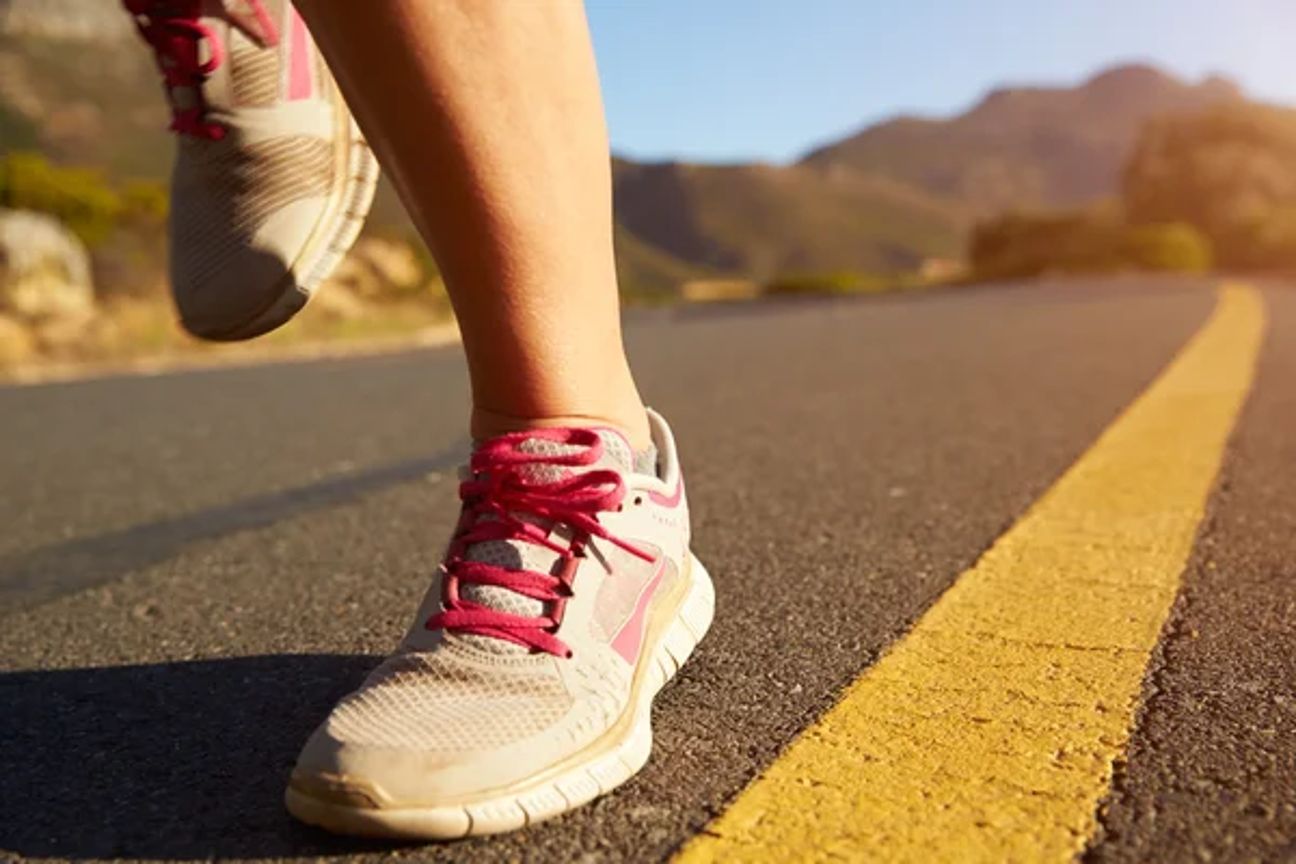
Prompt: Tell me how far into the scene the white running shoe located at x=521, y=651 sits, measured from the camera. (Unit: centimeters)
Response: 79.4

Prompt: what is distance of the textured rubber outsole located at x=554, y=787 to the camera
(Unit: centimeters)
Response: 75.1

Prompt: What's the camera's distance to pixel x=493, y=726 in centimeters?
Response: 75.9

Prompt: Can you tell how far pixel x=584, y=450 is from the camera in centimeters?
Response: 82.3

